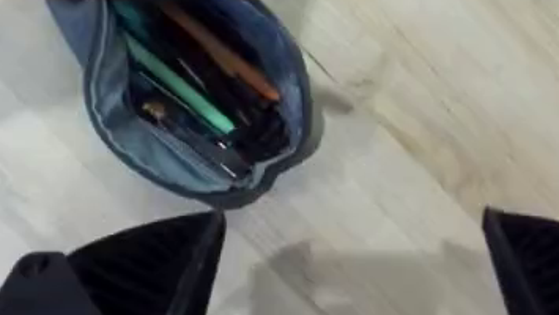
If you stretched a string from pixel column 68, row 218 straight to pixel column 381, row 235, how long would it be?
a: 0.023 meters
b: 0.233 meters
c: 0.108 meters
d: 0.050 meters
b
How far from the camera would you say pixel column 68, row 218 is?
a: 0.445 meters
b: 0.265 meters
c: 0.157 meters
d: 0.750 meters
a
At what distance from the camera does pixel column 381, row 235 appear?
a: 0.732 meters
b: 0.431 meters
b
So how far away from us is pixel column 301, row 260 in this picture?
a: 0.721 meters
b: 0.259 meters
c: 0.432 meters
c
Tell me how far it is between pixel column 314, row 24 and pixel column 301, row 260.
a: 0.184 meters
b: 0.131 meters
a
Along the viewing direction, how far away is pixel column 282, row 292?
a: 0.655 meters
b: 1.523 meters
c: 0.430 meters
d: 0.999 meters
c
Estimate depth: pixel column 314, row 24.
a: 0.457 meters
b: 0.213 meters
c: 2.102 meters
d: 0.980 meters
a
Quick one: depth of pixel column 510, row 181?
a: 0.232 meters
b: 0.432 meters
b
